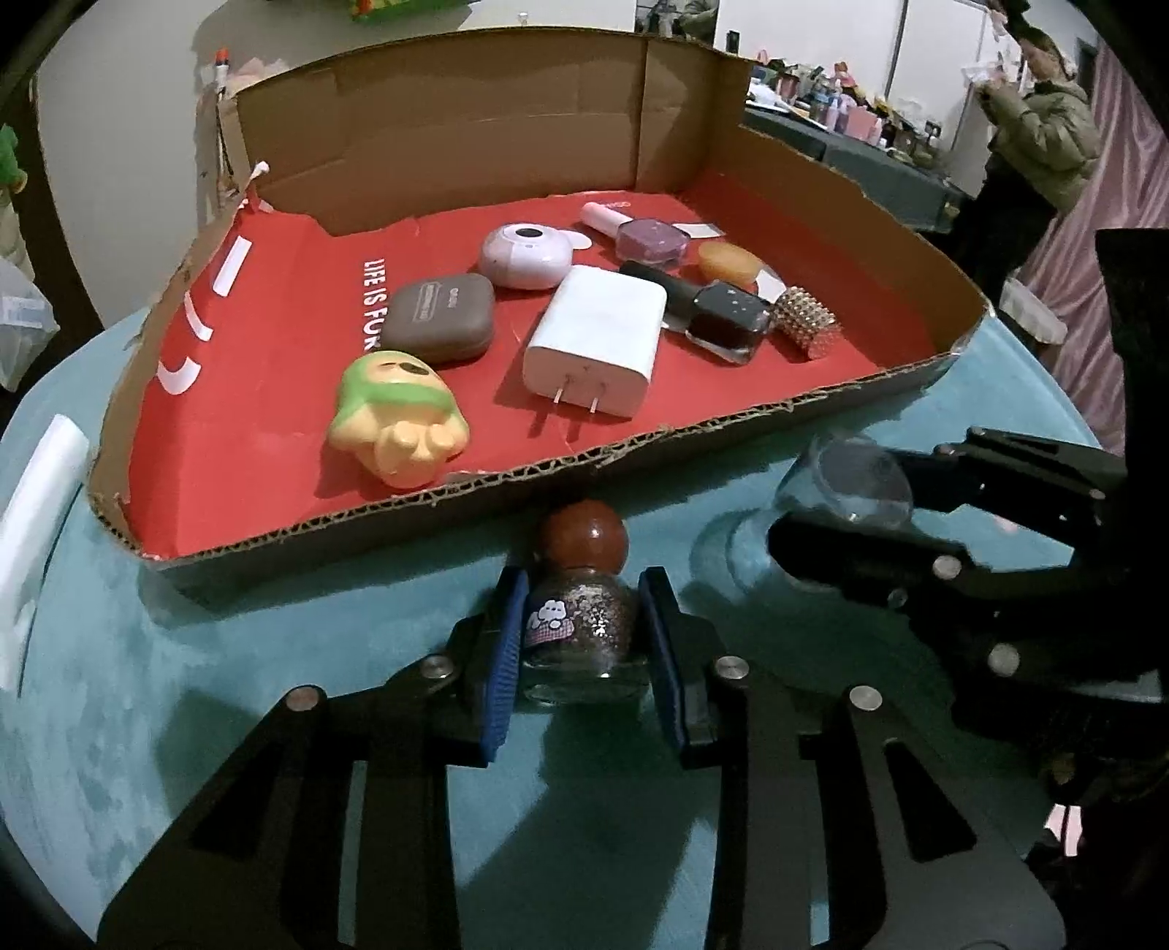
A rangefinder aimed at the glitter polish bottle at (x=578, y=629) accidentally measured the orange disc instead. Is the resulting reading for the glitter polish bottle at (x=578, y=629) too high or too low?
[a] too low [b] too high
[b] too high
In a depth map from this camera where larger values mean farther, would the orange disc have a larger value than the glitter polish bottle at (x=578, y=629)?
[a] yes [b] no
[a] yes
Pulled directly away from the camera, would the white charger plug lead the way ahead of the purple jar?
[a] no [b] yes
[a] no
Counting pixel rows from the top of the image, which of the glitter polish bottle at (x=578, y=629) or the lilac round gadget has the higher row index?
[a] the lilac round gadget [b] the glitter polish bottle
[b] the glitter polish bottle
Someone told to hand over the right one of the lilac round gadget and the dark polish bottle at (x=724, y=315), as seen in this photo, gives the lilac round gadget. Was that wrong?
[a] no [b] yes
[b] yes
